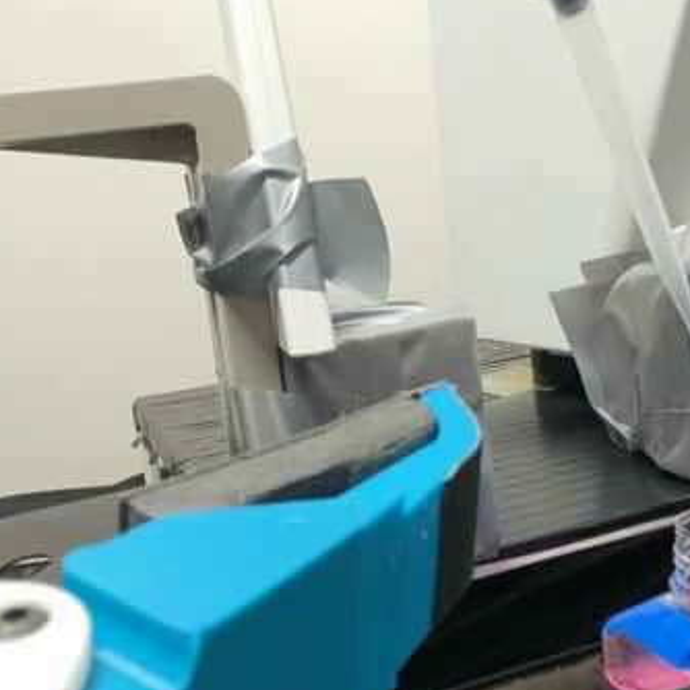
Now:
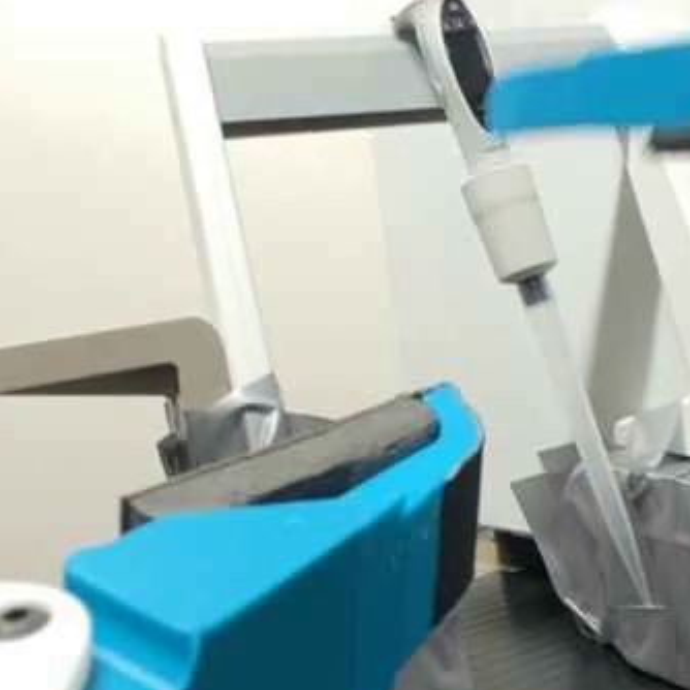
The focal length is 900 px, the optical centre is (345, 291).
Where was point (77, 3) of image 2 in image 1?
out of view
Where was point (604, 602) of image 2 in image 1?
[637, 409]
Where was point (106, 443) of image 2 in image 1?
[147, 266]
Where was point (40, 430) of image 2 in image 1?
[82, 251]
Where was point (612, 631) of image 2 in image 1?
[643, 437]
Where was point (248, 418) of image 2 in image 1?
[269, 184]
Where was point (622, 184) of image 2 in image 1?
out of view
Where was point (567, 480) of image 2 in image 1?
[608, 292]
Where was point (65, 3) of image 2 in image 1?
out of view
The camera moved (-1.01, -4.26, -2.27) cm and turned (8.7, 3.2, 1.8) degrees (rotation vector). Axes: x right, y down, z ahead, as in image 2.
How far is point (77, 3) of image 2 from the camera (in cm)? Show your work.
Same point in image 1: out of view, so can't triangulate
Depth ~ 116.0 cm
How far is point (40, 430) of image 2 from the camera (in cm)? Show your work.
Same point in image 1: (82, 251)
Lens distortion: small
Corrected for the turn = (82, 251) rotated by (-8.7, -3.2, -1.8) degrees = (26, 398)
Shift in y = 398 - 430 = -32 px
Pixels from centre = 398 - 291 = 107 px
Depth = (focal length * move down - pixels from centre * move ahead) / shift = (900 * (-4.26) - 107 * (-2.27)) / (-32) = (-3834 - (-242.89)) / (-32) = -3591.11 / (-32) = 112.2 cm
